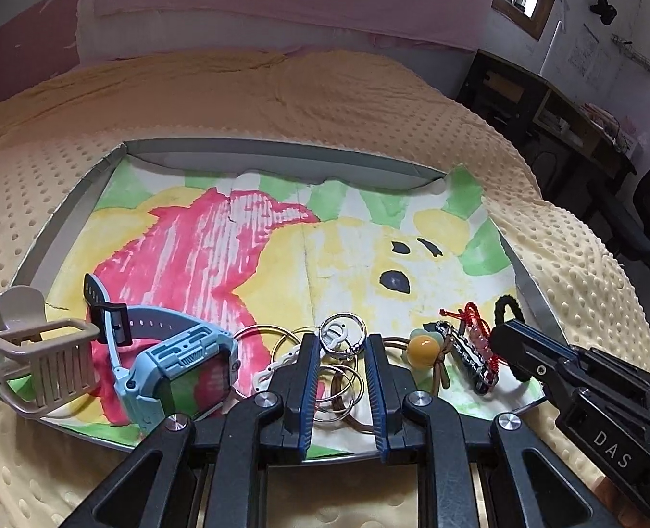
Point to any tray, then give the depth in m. (269, 147), 0.256 metres
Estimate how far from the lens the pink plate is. Pink plate not found.
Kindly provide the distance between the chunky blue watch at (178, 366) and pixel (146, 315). 0.055 metres.
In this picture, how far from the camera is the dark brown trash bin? Not found.
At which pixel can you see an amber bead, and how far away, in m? (422, 350), 0.137 metres
